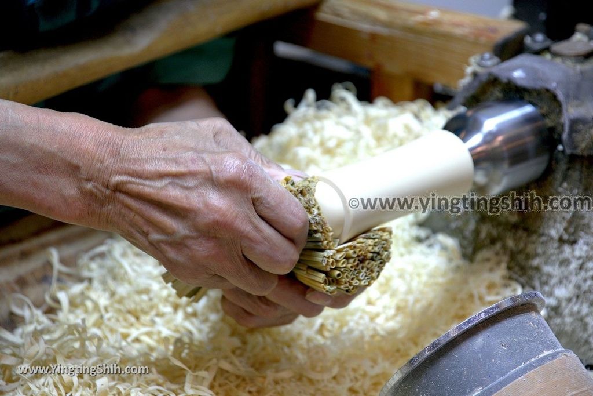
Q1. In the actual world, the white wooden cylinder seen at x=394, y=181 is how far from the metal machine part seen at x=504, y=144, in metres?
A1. 0.076 m

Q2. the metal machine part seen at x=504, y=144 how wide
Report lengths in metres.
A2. 0.052 m

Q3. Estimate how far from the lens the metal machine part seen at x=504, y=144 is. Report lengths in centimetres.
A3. 50.9 cm

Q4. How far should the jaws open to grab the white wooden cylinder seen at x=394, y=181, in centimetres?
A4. 3.2 cm

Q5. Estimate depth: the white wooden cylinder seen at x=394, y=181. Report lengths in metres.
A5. 0.473 m

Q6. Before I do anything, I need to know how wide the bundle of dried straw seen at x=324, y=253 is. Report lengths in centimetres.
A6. 5.7 cm

